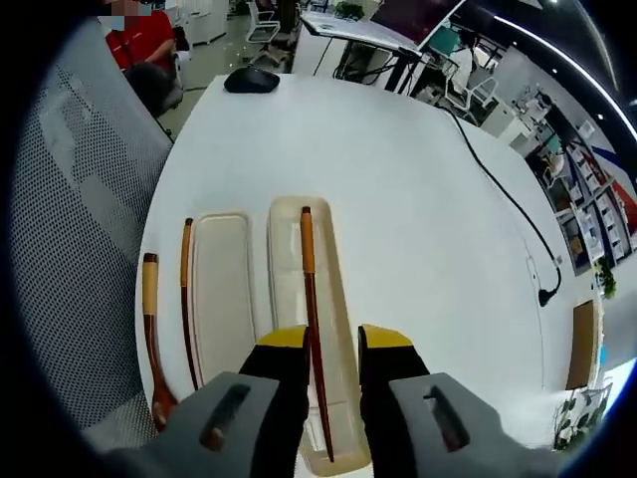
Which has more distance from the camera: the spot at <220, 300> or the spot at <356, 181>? the spot at <356, 181>
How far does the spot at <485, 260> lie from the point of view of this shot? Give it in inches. around 9.4 inches
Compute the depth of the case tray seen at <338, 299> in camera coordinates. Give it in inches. around 6.4 inches
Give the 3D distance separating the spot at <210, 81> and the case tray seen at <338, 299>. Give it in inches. around 103.2 inches
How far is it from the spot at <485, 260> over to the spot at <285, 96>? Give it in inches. around 16.0 inches
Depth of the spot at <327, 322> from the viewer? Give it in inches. around 6.2 inches
